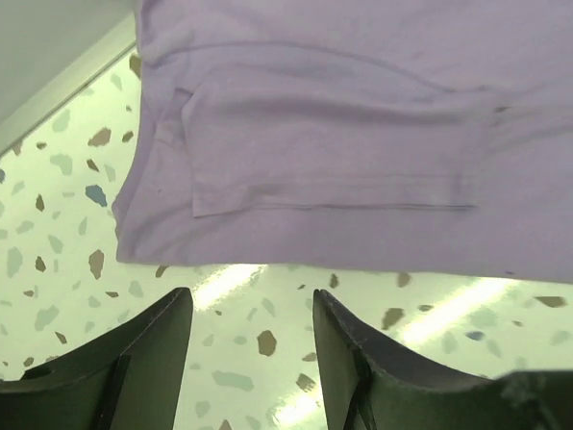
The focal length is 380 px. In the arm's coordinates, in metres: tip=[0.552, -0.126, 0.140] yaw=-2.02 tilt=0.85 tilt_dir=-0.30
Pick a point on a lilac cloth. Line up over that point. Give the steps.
Lilac cloth: pixel (503, 45)
Spot straight below the gripper: (287, 267)
Gap right in the picture ≈ 0.143 m
Gap up in the picture ≈ 0.149 m
Picture right, in the arm's axes = (cos(yaw), sin(yaw)) = (cos(-2.02), sin(-2.02)) = (-0.434, -0.901)
Picture up, in the arm's axes = (-sin(yaw), cos(yaw)) = (0.901, -0.434)
Move = gap right · picture right + gap up · picture up = 0.143 · (-0.434, -0.901) + 0.149 · (0.901, -0.434) = (0.072, -0.194) m
Target = tip + move = (0.552, -0.126) + (0.072, -0.194) = (0.624, -0.320) m
Distance to move = √(0.072² + (-0.194)²) = 0.207 m
Lined up before the move (within 0.02 m)? 0.207 ≥ 0.02, so no
